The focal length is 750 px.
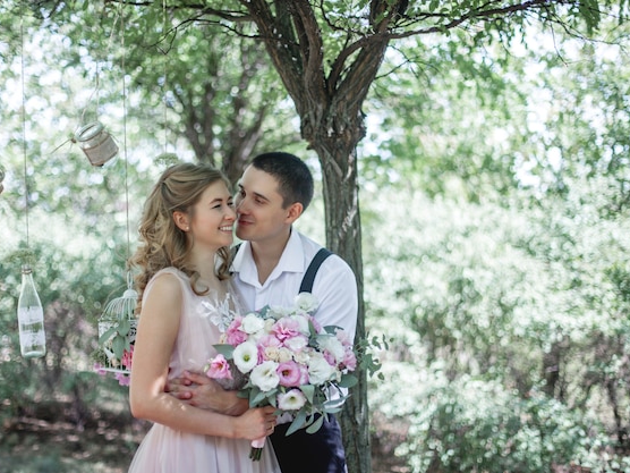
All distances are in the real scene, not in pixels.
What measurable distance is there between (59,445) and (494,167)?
5.05m

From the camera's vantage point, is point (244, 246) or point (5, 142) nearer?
point (244, 246)

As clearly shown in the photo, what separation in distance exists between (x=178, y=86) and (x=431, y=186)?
321 centimetres

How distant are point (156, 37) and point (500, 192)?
397 cm

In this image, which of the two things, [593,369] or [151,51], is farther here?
[593,369]

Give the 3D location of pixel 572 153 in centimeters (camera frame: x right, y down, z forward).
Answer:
(220, -71, 643)

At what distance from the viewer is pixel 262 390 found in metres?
2.39

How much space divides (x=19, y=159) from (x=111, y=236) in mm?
1288

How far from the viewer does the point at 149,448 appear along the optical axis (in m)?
2.73

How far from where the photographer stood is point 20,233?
707cm

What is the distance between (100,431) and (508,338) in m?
3.95

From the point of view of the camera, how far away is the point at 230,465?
2.70 metres

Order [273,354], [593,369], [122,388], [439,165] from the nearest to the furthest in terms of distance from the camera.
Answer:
[273,354] < [593,369] < [122,388] < [439,165]

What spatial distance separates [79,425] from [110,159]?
435cm

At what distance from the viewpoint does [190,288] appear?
8.67 ft

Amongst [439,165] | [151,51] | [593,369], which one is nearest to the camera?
[151,51]

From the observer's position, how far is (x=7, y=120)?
277 inches

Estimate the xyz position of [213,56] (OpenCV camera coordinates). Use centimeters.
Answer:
(-92, -163, 680)

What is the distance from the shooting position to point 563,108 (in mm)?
6568

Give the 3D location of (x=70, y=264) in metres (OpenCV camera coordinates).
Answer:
(-2.32, 0.27, 7.13)

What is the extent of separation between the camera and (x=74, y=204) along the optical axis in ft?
28.0

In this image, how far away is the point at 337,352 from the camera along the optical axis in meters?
2.50

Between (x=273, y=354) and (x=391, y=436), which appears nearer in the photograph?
(x=273, y=354)
